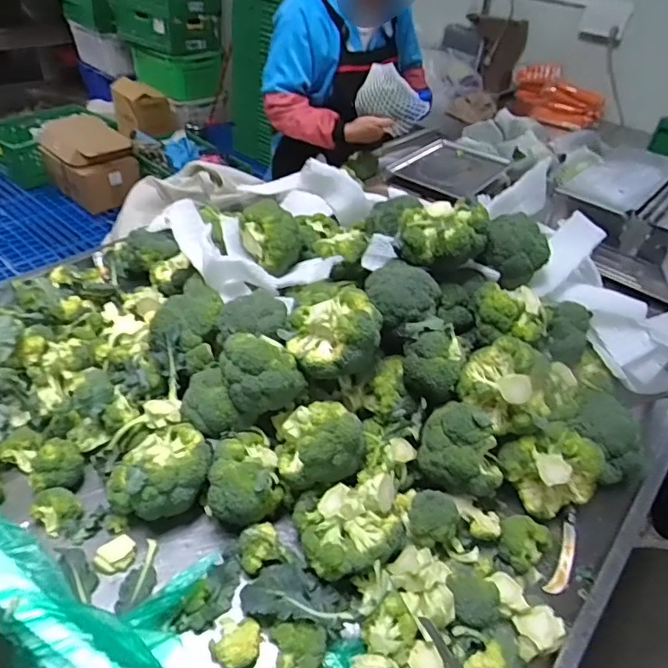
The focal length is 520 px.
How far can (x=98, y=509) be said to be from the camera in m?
0.72

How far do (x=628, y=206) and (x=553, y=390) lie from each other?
2.312 feet

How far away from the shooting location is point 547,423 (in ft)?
2.45

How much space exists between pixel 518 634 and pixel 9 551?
563 millimetres

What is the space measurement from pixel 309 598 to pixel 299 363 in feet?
0.98

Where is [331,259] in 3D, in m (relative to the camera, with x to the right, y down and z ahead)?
(-0.004, -0.134, 0.938)

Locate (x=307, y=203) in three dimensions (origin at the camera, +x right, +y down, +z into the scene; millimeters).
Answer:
(-73, -353, 1422)

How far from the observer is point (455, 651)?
2.033 ft

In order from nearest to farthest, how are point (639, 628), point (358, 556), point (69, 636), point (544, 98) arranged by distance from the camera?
point (69, 636) < point (358, 556) < point (639, 628) < point (544, 98)

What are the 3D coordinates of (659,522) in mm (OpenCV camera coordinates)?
(1029, 595, 1657)

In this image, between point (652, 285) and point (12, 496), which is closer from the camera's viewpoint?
point (12, 496)

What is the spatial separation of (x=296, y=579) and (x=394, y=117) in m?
1.31

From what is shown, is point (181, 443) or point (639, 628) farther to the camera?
point (639, 628)

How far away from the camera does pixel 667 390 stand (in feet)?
3.26

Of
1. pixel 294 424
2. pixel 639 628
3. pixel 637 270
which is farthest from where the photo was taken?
pixel 639 628

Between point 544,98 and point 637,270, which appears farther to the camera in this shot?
point 544,98

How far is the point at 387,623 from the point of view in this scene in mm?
590

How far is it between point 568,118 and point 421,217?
1.96m

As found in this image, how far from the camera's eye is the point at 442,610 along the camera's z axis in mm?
615

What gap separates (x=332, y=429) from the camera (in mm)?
660

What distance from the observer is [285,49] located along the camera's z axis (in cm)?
145.9

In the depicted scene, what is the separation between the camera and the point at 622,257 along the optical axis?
4.393 feet

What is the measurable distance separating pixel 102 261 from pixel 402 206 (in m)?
0.61
